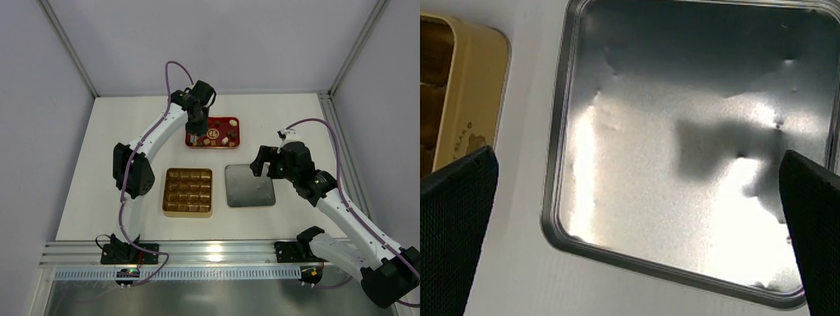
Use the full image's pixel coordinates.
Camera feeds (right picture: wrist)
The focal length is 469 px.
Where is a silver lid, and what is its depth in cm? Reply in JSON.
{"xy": [703, 127], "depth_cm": 30.1}
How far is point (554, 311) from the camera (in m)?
0.34
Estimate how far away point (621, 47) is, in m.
0.32
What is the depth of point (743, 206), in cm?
29.1
